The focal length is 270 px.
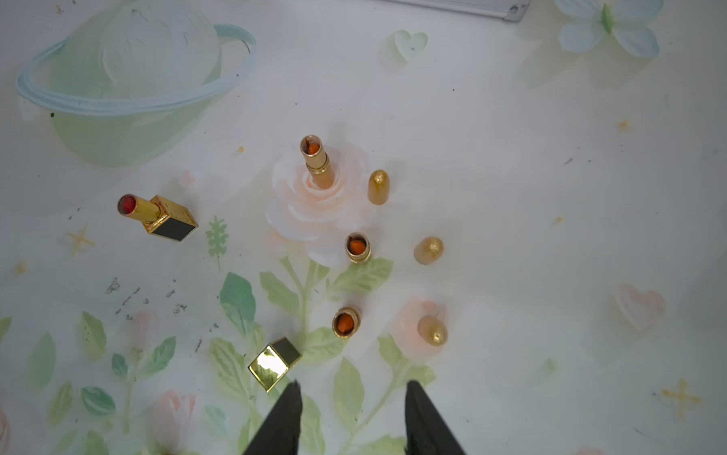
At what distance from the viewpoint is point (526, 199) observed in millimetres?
248

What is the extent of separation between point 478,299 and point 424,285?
4.5cm

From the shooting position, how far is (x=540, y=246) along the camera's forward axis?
0.785 ft

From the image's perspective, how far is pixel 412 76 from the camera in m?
0.275

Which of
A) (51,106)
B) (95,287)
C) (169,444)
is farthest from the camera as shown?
(51,106)

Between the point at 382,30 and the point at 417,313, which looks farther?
the point at 382,30

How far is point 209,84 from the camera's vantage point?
28.1cm

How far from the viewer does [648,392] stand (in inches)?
8.46

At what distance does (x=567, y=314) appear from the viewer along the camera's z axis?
228 millimetres

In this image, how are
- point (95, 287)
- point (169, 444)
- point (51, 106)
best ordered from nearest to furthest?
point (169, 444) < point (95, 287) < point (51, 106)

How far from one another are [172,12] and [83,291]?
0.946ft

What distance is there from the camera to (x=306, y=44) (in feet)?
0.940

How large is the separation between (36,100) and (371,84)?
36.2 centimetres

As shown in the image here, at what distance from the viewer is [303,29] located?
290 mm

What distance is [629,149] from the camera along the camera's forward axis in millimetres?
254

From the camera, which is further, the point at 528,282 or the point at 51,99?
the point at 51,99

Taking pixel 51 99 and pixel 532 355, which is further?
pixel 51 99

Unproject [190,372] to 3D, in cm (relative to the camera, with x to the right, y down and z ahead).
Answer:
(-15.1, 11.8, 22.5)

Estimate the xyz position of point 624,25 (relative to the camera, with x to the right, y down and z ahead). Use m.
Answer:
(0.250, -0.180, 0.278)

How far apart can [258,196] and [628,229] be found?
1.074 ft

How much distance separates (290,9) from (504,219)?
0.977ft

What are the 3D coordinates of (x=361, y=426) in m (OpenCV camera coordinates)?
(-0.002, 0.150, 0.214)

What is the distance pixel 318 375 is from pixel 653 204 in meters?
0.317
